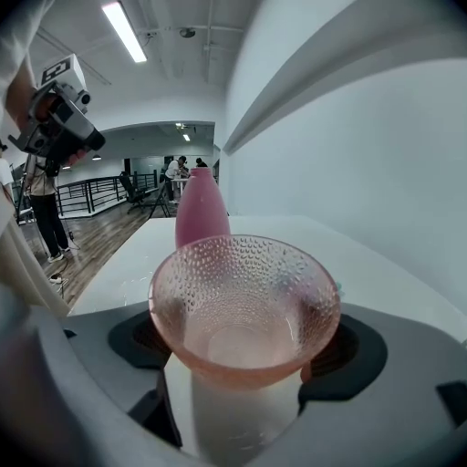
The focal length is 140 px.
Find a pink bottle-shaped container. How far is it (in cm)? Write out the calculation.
Location: (202, 216)
Opposite edges: (177, 210), (221, 198)
Apparent size = √((221 - 177)² + (210 - 198)²) = 46 px
True size ≈ 5.7 cm
Depth = focal length × true size / apparent size = 140 × 5.7 / 46 = 17.3 cm
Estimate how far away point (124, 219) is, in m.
2.580
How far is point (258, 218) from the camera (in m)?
0.490
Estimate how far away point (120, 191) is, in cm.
357.1
